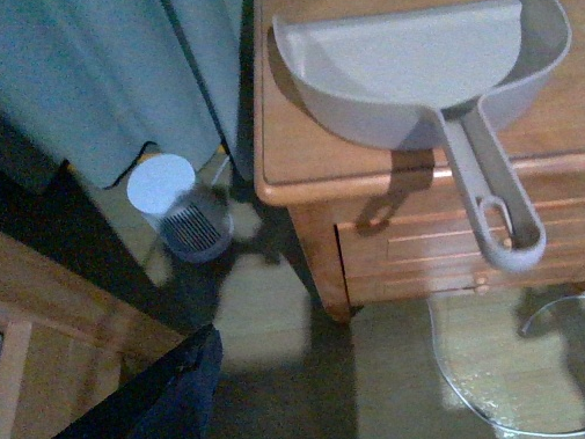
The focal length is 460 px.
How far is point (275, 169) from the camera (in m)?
0.349
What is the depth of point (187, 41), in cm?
62.8
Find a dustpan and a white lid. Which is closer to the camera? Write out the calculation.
Dustpan: at (445, 74), depth ≈ 38.6 cm
White lid: at (163, 177), depth ≈ 74.1 cm
Depths: 38.6 < 74.1
Closer: dustpan
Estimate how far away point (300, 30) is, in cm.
40.8
